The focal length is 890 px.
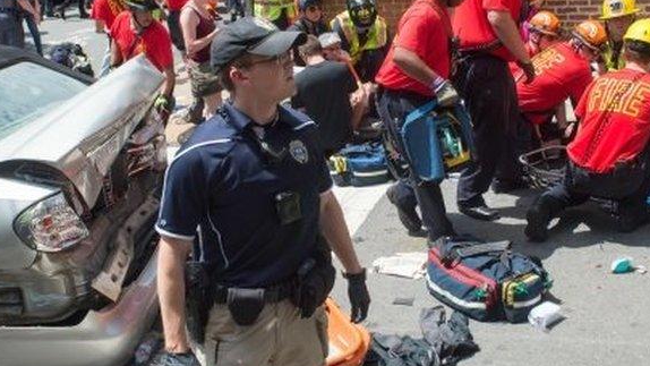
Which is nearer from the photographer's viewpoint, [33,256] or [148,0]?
[33,256]

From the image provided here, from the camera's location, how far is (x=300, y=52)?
288 inches

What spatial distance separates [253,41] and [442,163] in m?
2.73

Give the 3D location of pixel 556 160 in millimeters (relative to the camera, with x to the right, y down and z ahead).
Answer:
(1644, -162, 6298)

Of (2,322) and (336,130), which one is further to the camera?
(336,130)

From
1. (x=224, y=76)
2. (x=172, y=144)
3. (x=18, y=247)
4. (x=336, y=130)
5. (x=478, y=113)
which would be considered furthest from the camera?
(x=172, y=144)

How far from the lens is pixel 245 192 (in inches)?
106

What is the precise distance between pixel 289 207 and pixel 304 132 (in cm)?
27

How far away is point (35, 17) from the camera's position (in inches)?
487

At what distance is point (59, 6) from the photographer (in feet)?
67.0

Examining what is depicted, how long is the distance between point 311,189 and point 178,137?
5.64 metres

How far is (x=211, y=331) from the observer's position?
2821mm

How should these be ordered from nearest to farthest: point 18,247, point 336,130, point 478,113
point 18,247 → point 478,113 → point 336,130

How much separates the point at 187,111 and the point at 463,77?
409cm

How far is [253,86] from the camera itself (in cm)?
270

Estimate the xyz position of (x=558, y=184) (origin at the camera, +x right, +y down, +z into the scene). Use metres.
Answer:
(1.48, 0.01, 5.61)

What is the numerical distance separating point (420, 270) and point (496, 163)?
1.06m

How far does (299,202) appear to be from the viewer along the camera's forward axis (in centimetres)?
277

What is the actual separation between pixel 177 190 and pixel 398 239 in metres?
3.19

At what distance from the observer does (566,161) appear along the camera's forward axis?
232 inches

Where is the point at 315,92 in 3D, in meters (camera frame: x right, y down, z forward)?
(-0.07, -0.68, 6.58)

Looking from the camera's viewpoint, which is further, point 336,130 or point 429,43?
point 336,130

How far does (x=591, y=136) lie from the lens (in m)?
5.29
